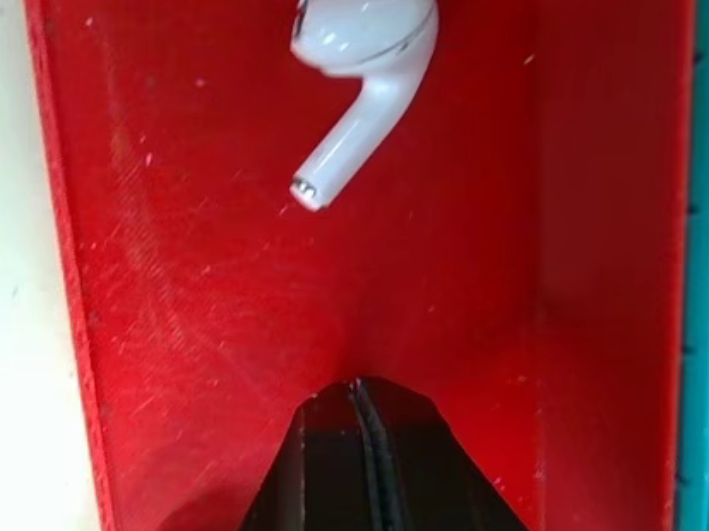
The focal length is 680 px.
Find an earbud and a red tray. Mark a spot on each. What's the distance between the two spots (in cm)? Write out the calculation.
Earbud: pixel (367, 19), depth ≈ 8.2 cm
Red tray: pixel (492, 268), depth ≈ 10.3 cm
Offset across the image ≈ 3.5 cm
Depth offset = 10.3 − 8.2 = 2.1 cm
Straight-line distance = √(offset across the image² + depth offset²) = √(3.5² + 2.1²) = 4.1 cm
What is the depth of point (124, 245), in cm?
9.8
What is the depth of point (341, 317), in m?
0.10
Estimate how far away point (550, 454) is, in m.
0.11
